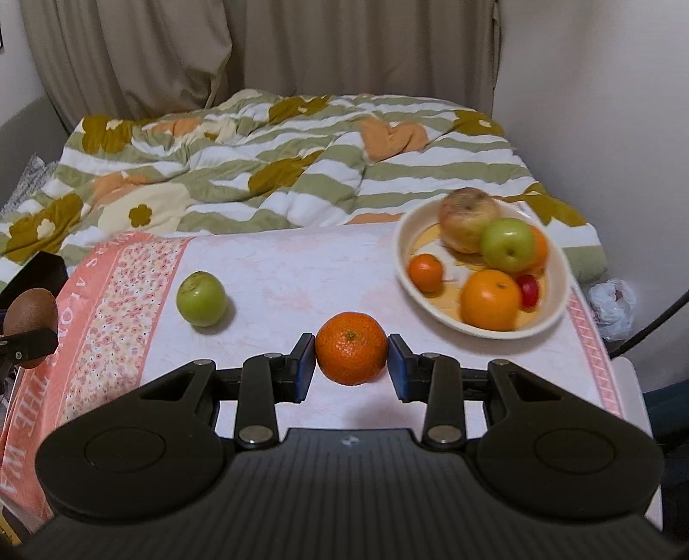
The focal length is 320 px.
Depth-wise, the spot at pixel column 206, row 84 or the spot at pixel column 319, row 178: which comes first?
the spot at pixel column 319, row 178
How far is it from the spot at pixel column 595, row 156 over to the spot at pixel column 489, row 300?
0.76 m
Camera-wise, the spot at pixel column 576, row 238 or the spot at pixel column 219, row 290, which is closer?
the spot at pixel column 219, row 290
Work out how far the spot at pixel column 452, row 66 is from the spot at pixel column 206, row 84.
1.08 m
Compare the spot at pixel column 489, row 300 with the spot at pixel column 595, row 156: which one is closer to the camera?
the spot at pixel column 489, row 300
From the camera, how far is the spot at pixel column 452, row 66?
1.19 m
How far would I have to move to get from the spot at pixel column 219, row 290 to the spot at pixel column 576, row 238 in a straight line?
0.58 m
